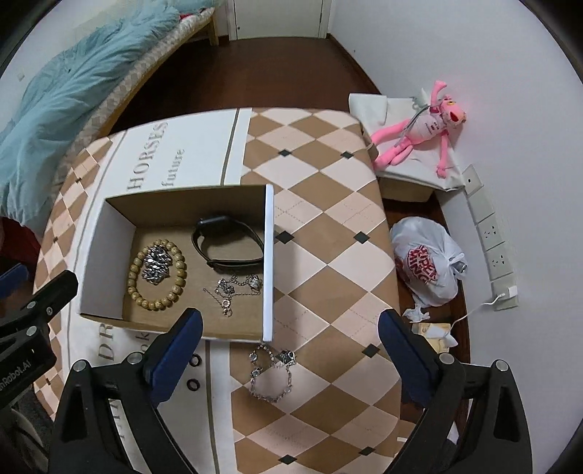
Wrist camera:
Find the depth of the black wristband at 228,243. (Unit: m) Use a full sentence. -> The range from the camera to the black wristband at 228,243 is 0.228 m.
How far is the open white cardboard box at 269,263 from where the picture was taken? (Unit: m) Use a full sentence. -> Looking through the camera, the open white cardboard box at 269,263 is about 0.152 m away.
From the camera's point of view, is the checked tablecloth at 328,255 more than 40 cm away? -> No
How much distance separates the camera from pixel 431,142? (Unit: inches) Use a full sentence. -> The estimated depth of pixel 431,142 from the camera is 23.5 in.
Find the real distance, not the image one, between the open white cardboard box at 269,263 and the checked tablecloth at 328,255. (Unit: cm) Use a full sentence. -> The segment joining the open white cardboard box at 269,263 and the checked tablecloth at 328,255 has a length of 9.5 cm.
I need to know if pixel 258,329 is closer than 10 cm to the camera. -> No
